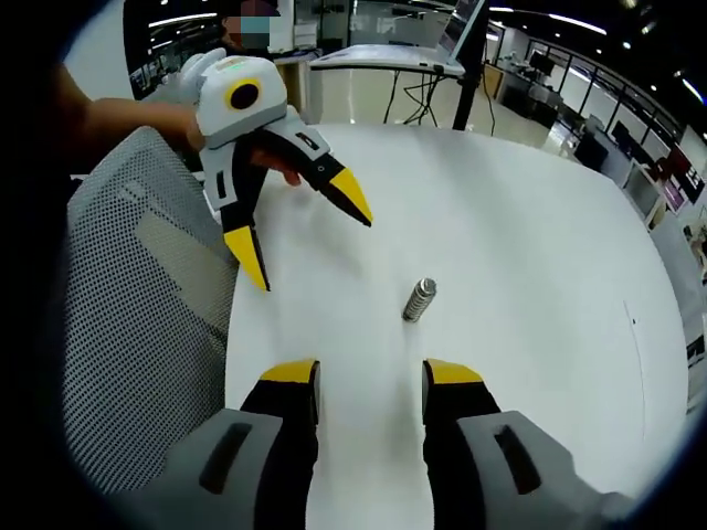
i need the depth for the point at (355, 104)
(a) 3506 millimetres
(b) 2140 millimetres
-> (b) 2140 millimetres
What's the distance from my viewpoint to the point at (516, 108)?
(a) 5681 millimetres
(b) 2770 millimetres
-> (b) 2770 millimetres
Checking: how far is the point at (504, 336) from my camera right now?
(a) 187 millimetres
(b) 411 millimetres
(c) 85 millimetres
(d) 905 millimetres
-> (a) 187 millimetres
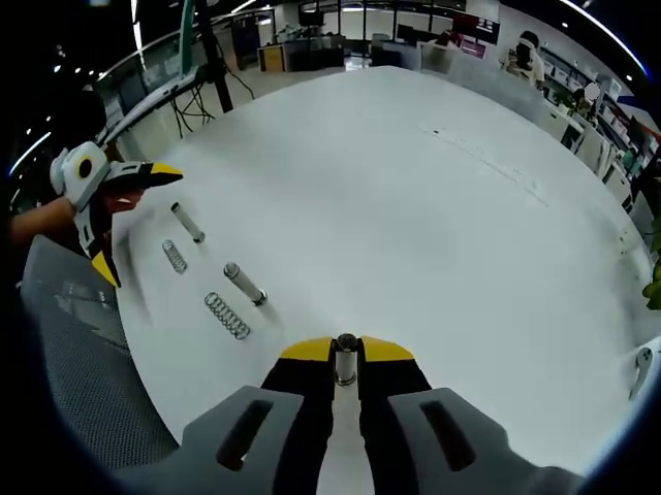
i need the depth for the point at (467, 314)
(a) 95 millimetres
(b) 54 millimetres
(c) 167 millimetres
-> (c) 167 millimetres
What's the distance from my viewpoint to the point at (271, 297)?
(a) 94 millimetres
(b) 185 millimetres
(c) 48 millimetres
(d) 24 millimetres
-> (b) 185 millimetres
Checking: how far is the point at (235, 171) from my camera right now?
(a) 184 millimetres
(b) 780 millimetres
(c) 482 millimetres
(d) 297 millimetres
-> (d) 297 millimetres
